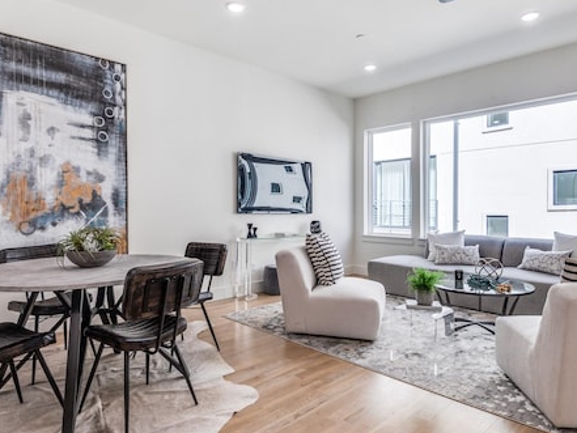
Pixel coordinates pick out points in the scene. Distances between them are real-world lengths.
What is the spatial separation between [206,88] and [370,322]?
331cm

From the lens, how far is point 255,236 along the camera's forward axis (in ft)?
16.5

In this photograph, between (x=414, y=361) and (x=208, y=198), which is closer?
(x=414, y=361)

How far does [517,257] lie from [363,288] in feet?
8.02

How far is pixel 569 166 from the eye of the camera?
4.95m

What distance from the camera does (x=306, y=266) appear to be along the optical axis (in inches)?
134

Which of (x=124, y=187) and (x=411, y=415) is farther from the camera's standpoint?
(x=124, y=187)

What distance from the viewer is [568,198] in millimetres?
5076

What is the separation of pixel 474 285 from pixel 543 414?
134cm

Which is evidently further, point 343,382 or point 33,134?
point 33,134

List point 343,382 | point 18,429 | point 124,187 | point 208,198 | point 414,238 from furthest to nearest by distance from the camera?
1. point 414,238
2. point 208,198
3. point 124,187
4. point 343,382
5. point 18,429

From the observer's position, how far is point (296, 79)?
5648mm

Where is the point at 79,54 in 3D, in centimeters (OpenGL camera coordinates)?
(-196, 152, -368)

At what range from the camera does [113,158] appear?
3.86 metres

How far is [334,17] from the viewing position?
12.4 feet

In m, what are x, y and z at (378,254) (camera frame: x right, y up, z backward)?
(1.51, -0.64, -6.28)

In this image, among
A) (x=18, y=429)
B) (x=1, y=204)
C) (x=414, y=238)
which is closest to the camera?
(x=18, y=429)

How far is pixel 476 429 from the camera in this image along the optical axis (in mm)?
1876

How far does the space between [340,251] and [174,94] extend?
3.59 meters

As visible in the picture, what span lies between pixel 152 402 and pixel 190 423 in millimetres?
361

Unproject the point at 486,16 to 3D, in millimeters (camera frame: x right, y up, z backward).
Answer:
(1938, 1955, -3728)

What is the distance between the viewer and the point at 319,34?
416 cm

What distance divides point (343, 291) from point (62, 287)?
2.12m
